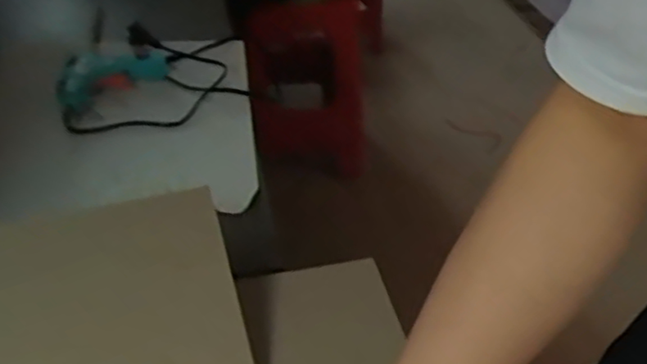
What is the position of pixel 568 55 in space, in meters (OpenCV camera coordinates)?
(0.119, -0.061, 0.313)

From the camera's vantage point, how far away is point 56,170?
692 mm

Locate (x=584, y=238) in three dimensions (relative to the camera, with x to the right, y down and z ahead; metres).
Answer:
(0.122, 0.026, 0.302)

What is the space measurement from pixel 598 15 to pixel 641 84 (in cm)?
3.7

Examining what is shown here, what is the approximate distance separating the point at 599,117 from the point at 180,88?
551 mm

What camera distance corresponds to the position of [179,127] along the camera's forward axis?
0.705 m

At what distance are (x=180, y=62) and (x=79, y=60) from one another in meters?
0.117

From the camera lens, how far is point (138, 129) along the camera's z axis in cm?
69.8

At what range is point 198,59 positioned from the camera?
0.793m

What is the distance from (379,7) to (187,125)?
1.945 metres

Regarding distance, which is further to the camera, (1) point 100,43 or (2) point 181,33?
(2) point 181,33

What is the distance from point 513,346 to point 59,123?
54.4 cm

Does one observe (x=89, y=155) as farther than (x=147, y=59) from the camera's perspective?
No

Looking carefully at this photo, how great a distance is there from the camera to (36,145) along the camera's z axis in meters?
0.671

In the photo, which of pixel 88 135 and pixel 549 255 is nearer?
pixel 549 255

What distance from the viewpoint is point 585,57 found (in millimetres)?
299

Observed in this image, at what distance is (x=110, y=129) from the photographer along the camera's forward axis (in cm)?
69.2

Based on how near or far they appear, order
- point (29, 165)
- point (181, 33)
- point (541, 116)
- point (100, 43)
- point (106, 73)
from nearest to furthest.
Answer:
1. point (541, 116)
2. point (29, 165)
3. point (106, 73)
4. point (100, 43)
5. point (181, 33)

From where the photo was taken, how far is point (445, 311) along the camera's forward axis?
1.008ft

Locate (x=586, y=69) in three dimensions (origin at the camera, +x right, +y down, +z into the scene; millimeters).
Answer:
(123, -52, 301)

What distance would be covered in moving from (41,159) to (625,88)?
57.8cm

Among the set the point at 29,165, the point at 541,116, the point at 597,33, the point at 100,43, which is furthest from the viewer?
the point at 100,43

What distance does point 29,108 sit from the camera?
2.156ft
